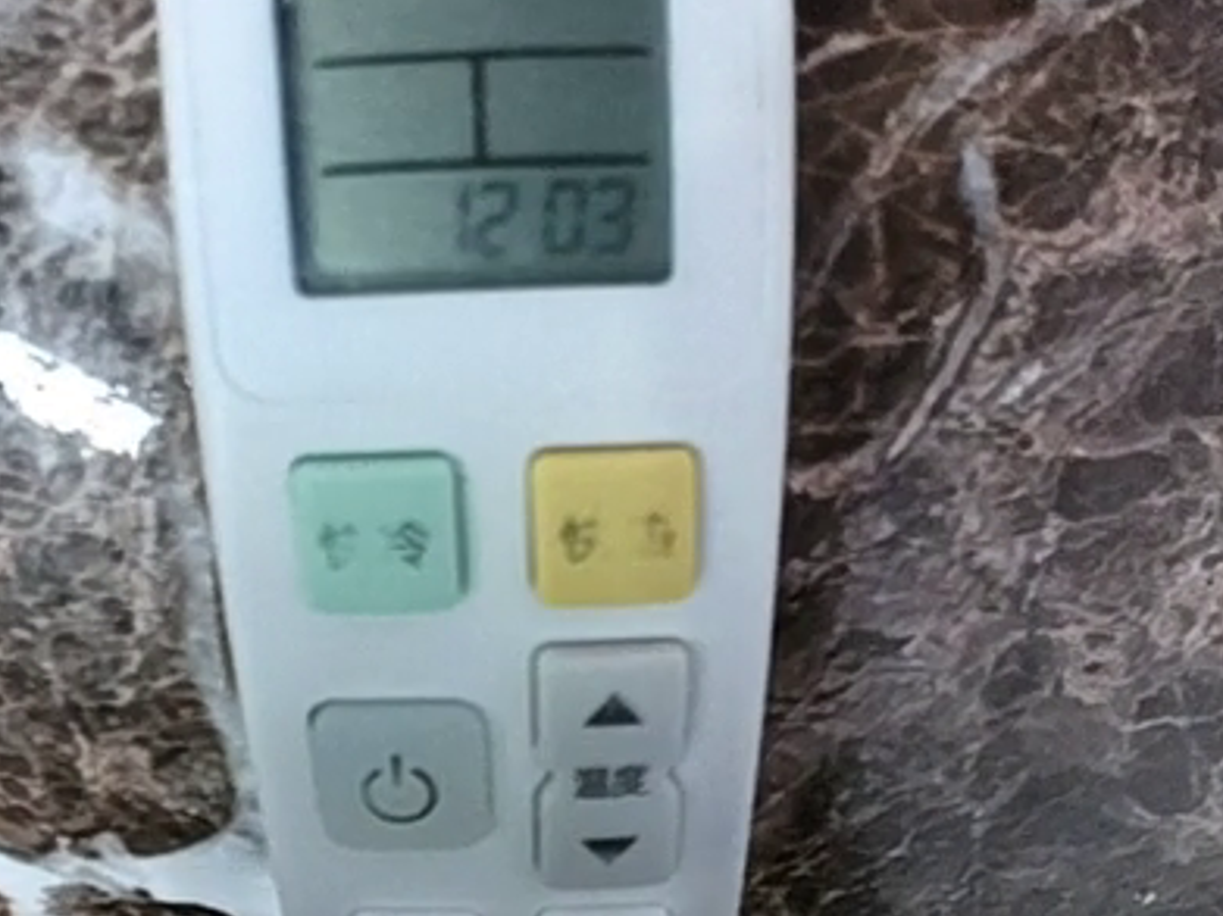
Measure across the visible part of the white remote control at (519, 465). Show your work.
Real size ~ 3.5 cm
Endpoints: (204, 465), (783, 465)
Size in the image = 783 - 204 = 579 px
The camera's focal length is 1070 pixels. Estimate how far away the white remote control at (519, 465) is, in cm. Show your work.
Distance = focal length * real size / size in the image = 1070 * 3.5 / 579 = 6.5 cm
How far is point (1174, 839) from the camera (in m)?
0.10
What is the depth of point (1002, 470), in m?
0.08
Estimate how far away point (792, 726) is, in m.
0.09
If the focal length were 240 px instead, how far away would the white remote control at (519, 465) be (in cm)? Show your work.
Distance = focal length * real size / size in the image = 240 * 3.5 / 579 = 1.5 cm
